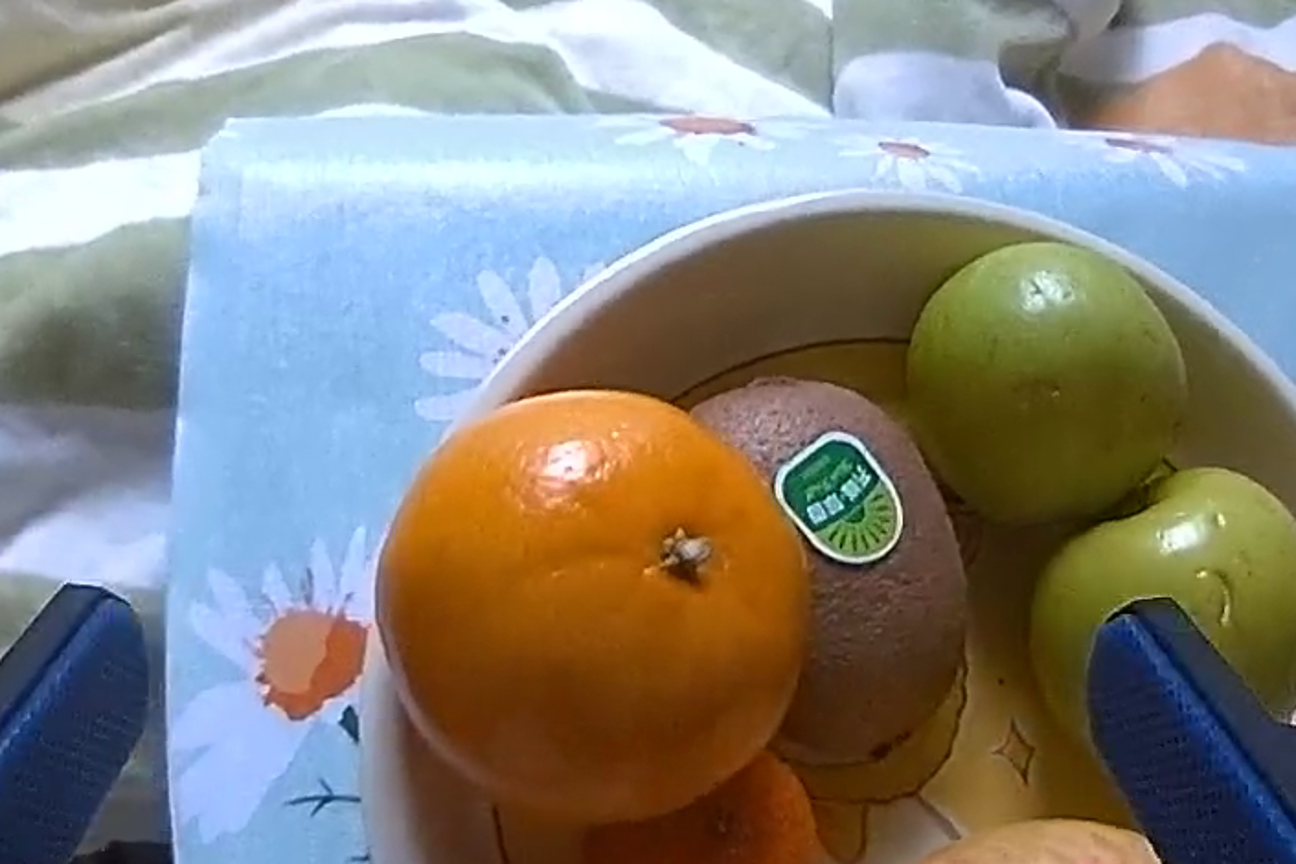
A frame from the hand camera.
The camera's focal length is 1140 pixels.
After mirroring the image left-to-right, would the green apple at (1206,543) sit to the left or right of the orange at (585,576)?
Left.
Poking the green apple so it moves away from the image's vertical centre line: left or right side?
Left.
